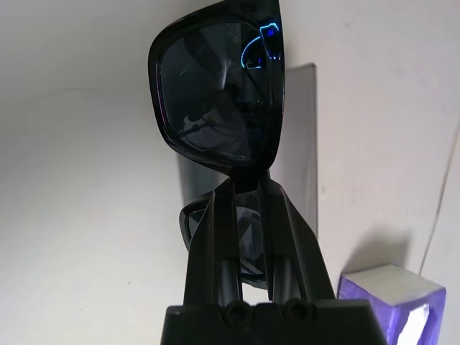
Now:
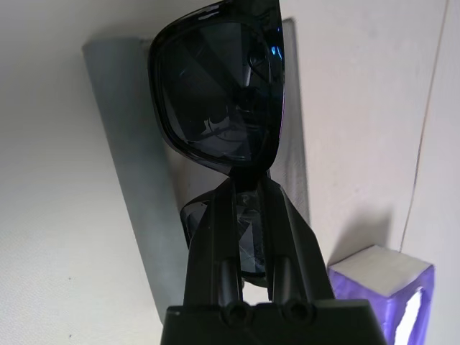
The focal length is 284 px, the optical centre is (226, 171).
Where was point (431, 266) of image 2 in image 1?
[443, 289]
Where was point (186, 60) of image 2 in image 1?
moved
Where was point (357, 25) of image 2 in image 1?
[382, 66]
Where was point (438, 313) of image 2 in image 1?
out of view
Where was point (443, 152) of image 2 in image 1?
out of view
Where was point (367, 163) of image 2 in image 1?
[386, 185]
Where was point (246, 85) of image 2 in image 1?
moved
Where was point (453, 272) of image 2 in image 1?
out of view
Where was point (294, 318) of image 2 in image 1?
on the gripper
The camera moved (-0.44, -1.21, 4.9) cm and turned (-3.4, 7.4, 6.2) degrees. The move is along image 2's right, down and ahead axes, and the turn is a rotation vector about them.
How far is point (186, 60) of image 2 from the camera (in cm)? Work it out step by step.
Match in image 1: it moved, so can't triangulate
Depth ≈ 11.7 cm
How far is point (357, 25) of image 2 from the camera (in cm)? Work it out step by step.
Match in image 1: (382, 66)
Lens distortion: small
Corrected for the turn = (382, 66) rotated by (3.4, -7.4, -6.2) degrees = (328, 39)
Disparity in x = 328 - 357 = -29 px
Pixels from centre = 328 - 226 = 102 px
Depth = (focal length × move right - pixels from centre × move ahead) / disparity = (284 × (-0.44) - 102 × 4.9) / (-29) = (-124.96 - 499.8) / (-29) = -624.76 / (-29) = 21.5 cm
